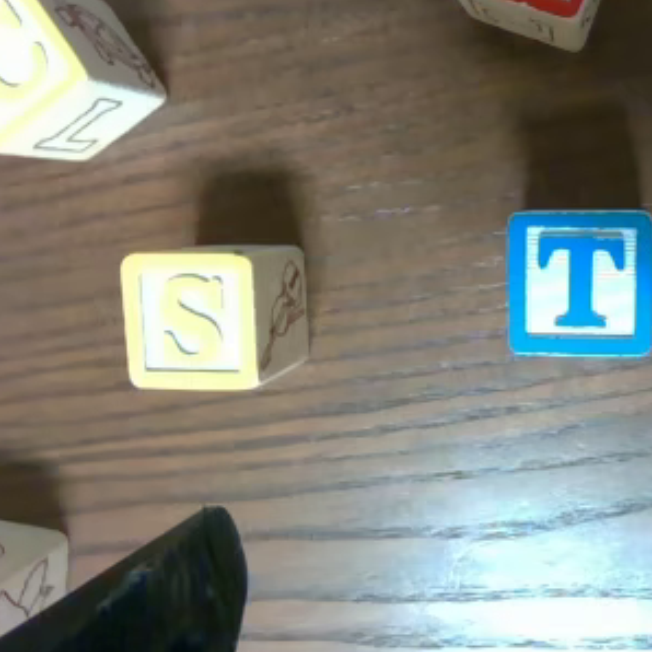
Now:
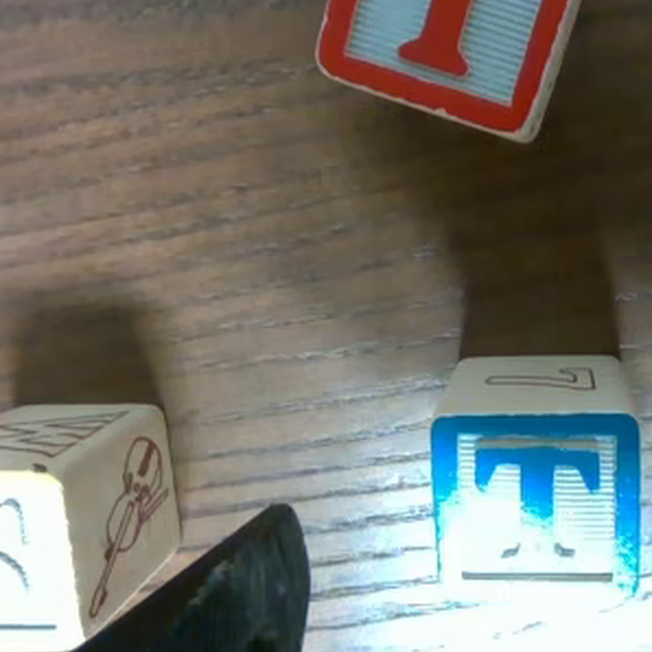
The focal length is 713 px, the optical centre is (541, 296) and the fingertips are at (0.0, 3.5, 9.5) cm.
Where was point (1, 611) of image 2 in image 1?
[202, 359]
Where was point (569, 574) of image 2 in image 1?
[603, 335]
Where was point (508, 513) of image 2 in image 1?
[561, 287]
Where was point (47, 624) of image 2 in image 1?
[233, 369]
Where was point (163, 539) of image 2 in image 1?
[299, 344]
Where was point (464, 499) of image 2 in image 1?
[530, 277]
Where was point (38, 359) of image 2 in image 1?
[215, 212]
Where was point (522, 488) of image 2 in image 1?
[570, 268]
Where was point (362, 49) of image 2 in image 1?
out of view
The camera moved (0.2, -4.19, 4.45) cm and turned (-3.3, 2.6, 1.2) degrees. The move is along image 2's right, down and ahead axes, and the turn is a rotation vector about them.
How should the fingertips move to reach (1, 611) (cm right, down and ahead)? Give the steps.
Same point in image 1: (202, 359)
Lens distortion: small
Corrected for the turn = (202, 359) rotated by (3.3, -2.6, -1.2) degrees = (164, 326)
Disparity in y = 326 - 611 = -285 px
Pixels from centre = 326 - 296 = 30 px
Depth = (focal length * move down - pixels from centre * move ahead) / disparity = (713 * (-4.19) - 30 * 4.45) / (-285) = (-2987.47 - 133.5) / (-285) = -3120.97 / (-285) = 11.0 cm
Right of the camera ≈ -8.5 cm
Down from the camera ≈ 4.9 cm
Offset = (right, down, depth) - fingertips = (-8.5, 4.9, 11.0) - (0.0, 3.5, 9.5) = (-8.5, 1.4, 1.5) cm
If I closed now, would that point be between the fingertips? no
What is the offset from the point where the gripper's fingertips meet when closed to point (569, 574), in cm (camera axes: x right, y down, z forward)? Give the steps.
Same point in image 1: (603, 335)
Lens distortion: small
Corrected for the turn = (603, 335) rotated by (3.3, -2.6, -1.2) degrees = (571, 293)
Disparity in y = 293 - 574 = -281 px
Pixels from centre = 293 - 296 = -3 px
Depth = (focal length * move down - pixels from centre * move ahead) / disparity = (713 * (-4.19) - (-3) * 4.45) / (-281) = (-2987.47 - (-13.35)) / (-281) = -2974.12 / (-281) = 10.6 cm
Right of the camera = (x - centre x) * depth / focal length = (569 - 541) * 10.6 / 713 = 0.4 cm
Down from the camera = (y - centre y) * depth / focal length = (574 - 296) * 10.6 / 713 = 4.1 cm
Offset = (right, down, depth) - fingertips = (0.4, 4.1, 10.6) - (0.0, 3.5, 9.5) = (0.4, 0.6, 1.1) cm
If I closed now, would that point be between the fingertips? maybe
